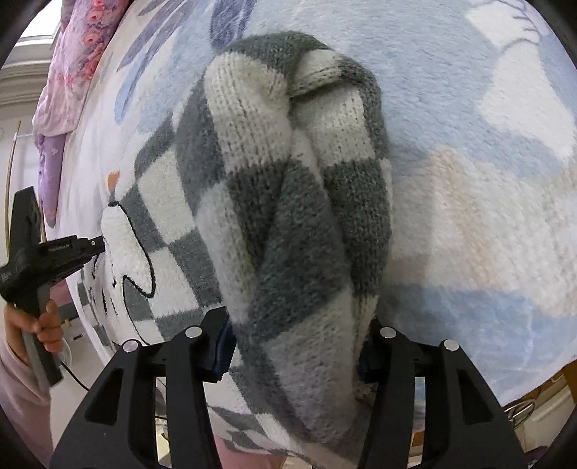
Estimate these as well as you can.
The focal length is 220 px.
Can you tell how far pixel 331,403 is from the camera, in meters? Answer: Around 0.069 m.
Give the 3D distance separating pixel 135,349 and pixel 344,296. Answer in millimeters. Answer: Around 84 mm.
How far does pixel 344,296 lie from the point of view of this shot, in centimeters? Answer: Around 7.7 cm.
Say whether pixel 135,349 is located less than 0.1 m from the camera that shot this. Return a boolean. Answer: True
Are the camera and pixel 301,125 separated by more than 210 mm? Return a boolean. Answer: False
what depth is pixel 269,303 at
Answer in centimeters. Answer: Around 7.5 cm.
